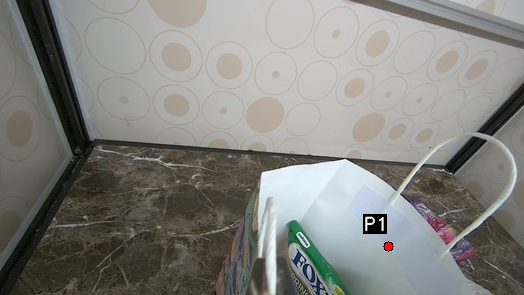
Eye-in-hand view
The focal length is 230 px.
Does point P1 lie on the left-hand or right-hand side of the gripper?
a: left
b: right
b: right
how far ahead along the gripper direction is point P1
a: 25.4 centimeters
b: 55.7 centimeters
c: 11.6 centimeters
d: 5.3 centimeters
c: 11.6 centimeters
